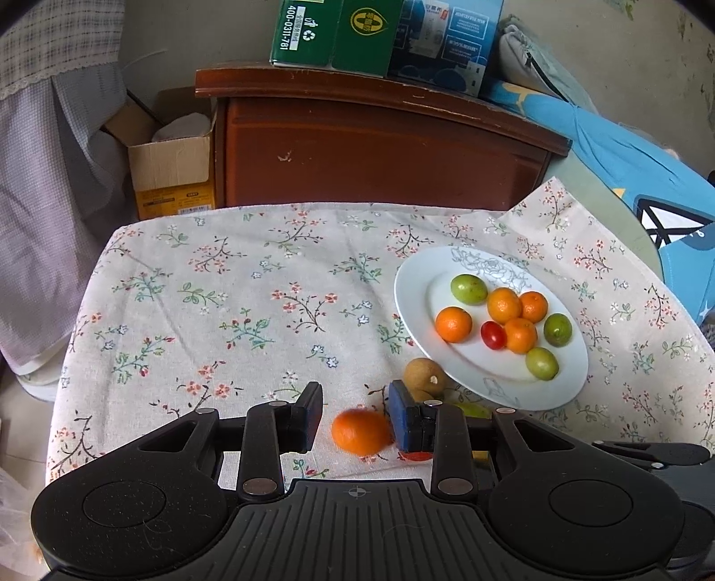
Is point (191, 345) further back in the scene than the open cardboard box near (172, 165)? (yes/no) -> no
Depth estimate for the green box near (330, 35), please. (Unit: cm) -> 22.9 cm
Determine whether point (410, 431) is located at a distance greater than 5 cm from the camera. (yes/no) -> yes
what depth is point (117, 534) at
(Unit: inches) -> 1.5 in
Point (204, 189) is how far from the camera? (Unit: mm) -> 428 mm
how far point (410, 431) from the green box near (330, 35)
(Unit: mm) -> 319 mm
